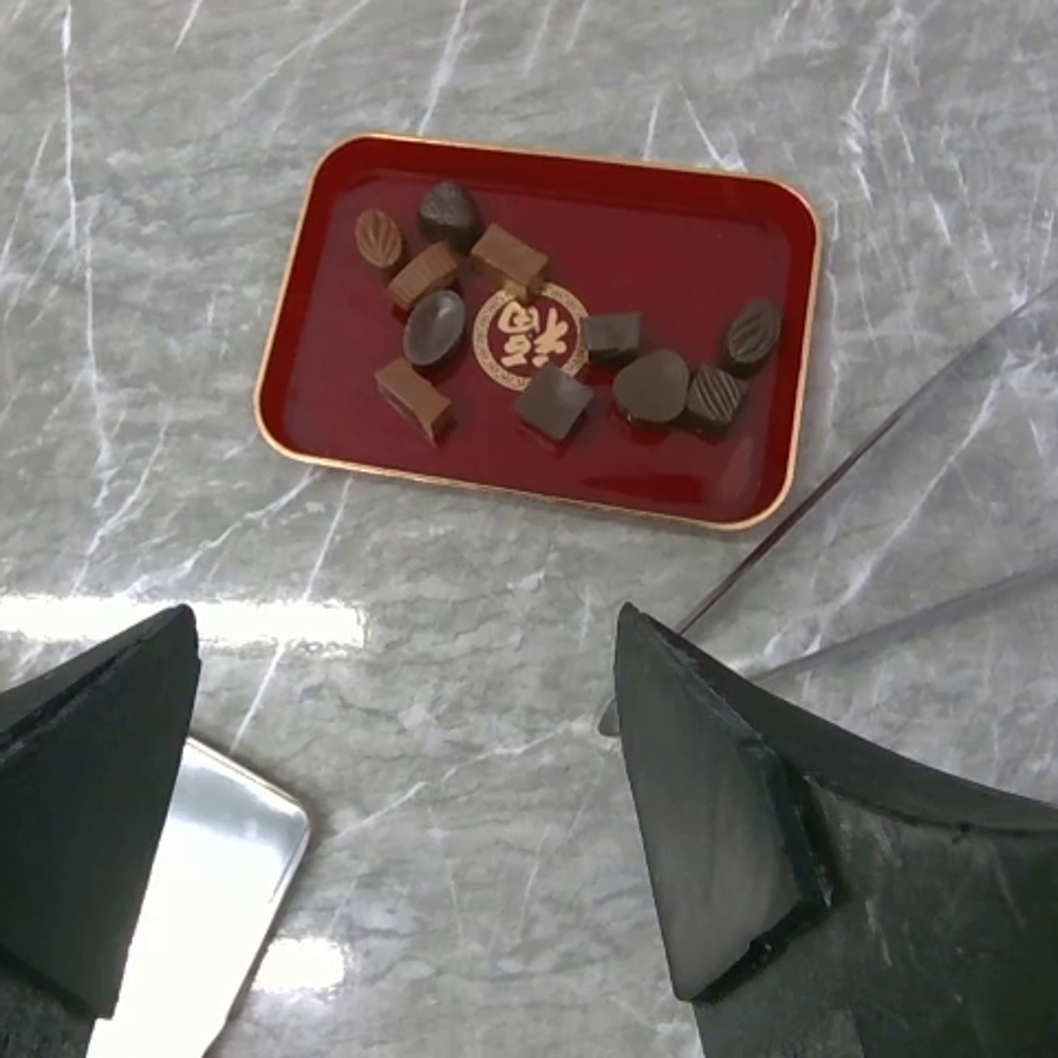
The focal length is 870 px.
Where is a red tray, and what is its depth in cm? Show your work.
Position in the image: (702, 265)
Edges: (283, 288), (805, 362)
Size in pixels = √((805 − 283)² + (362 − 288)²) = 527 px
Actual size ≈ 24.1 cm
Depth = focal length × actual size / size in pixels = 870 × 24.1 / 527 = 39.8 cm
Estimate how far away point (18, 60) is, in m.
0.48
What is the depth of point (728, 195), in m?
0.41
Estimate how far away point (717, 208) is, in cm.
41.0
